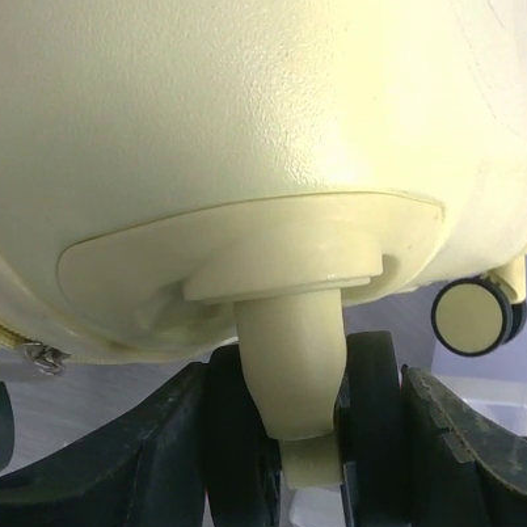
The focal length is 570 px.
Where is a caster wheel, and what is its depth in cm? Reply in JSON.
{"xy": [240, 454], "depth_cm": 12.8}
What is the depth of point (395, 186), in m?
0.116
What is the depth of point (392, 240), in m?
0.124
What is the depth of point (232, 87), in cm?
9.8
